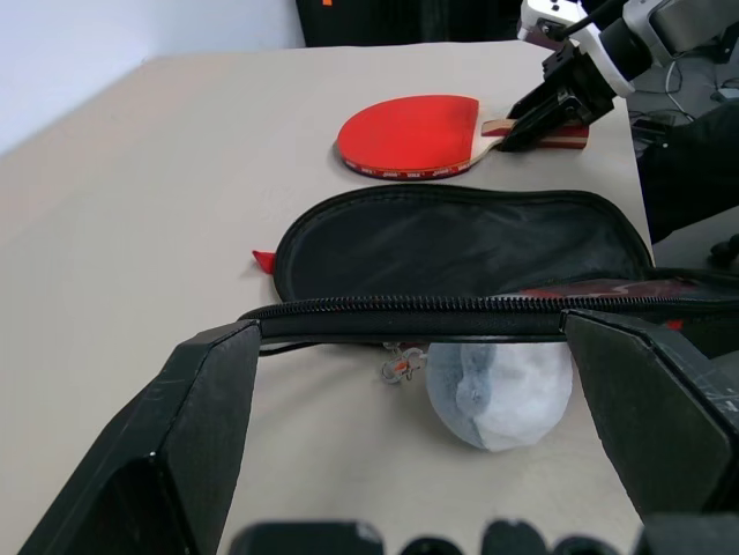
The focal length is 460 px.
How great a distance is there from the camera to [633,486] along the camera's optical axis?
0.078 m

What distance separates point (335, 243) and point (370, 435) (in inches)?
6.15

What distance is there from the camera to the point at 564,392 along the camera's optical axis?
0.186 metres

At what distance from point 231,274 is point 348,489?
0.604 ft

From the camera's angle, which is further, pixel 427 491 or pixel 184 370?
pixel 427 491

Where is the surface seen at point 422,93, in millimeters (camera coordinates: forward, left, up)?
(532, -60, 219)

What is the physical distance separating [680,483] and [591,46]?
0.366m

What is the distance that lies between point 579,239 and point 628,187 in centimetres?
8.5

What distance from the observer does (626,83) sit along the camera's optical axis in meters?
0.343

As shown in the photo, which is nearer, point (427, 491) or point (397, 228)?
point (427, 491)

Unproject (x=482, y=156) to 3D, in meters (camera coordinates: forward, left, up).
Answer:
(0.417, -0.102, 0.113)

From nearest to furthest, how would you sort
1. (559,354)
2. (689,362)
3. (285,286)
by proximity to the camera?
1. (689,362)
2. (559,354)
3. (285,286)

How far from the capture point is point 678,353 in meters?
0.073

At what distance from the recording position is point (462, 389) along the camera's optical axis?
189 millimetres

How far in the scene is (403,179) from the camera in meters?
0.414

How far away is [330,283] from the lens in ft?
1.046

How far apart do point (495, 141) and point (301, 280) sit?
23.4 cm

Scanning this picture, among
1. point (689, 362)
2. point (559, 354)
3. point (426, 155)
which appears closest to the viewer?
point (689, 362)

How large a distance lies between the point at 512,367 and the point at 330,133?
37.0 cm

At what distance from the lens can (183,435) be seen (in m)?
0.064

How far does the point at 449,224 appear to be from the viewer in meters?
0.353

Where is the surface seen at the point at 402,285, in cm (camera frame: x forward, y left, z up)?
(31.2, -2.2, -0.4)

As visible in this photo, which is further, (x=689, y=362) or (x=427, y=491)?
(x=427, y=491)
